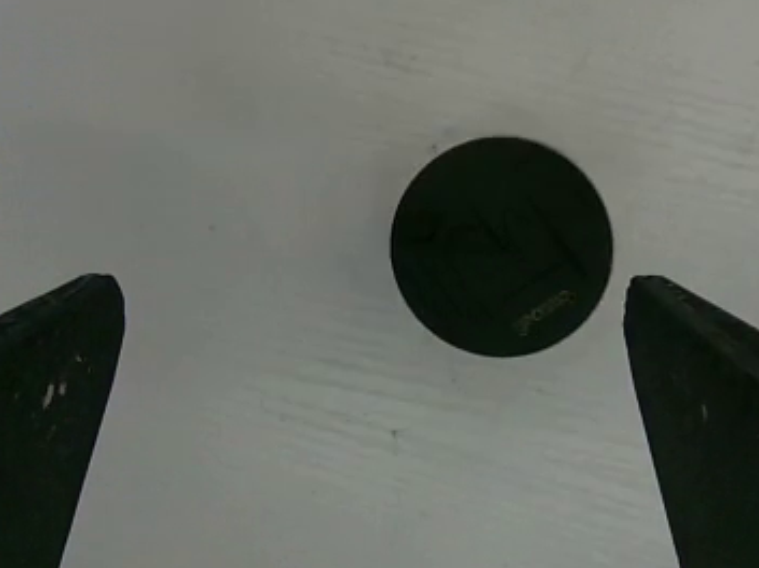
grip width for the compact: 0.056 meters
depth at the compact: 0.216 meters
